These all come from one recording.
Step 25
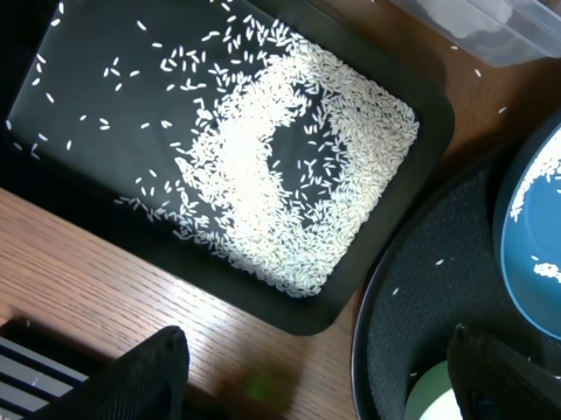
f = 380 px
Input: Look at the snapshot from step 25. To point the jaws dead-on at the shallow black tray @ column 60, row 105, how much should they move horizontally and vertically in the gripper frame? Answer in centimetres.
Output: left by 17.7 and up by 2.5
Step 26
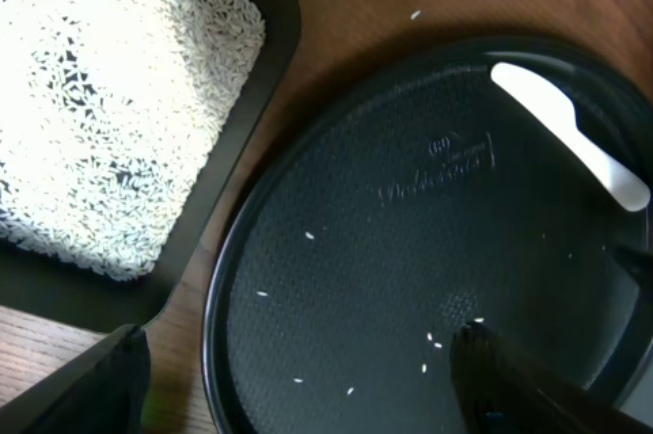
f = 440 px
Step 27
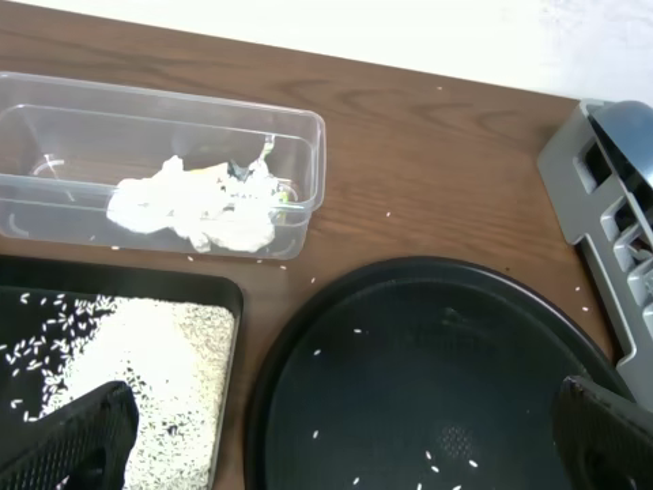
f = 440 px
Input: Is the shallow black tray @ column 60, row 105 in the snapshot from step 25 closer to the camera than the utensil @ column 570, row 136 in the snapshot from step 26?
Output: yep
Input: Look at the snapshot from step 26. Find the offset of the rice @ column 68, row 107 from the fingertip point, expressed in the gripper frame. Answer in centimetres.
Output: left by 11.3, up by 1.5 and forward by 13.7
